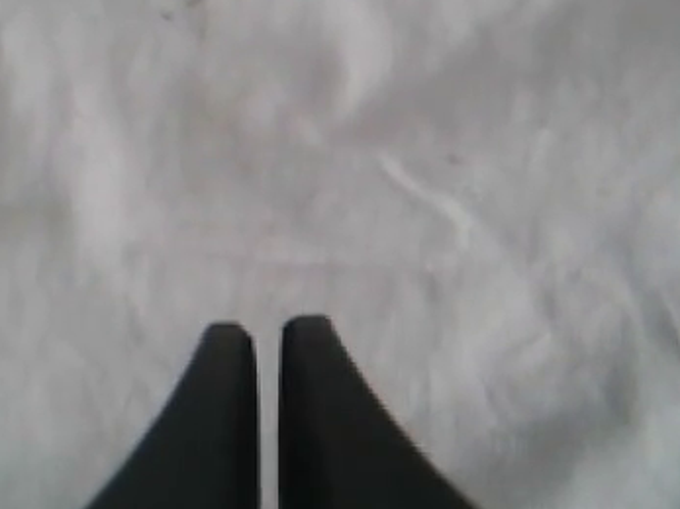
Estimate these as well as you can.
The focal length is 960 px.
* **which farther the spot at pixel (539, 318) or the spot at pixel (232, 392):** The spot at pixel (539, 318)
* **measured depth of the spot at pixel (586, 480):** 165 mm
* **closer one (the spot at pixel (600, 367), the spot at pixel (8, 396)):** The spot at pixel (600, 367)
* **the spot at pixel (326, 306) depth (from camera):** 174 mm
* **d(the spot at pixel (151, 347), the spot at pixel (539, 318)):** 70 mm
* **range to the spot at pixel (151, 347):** 182 mm
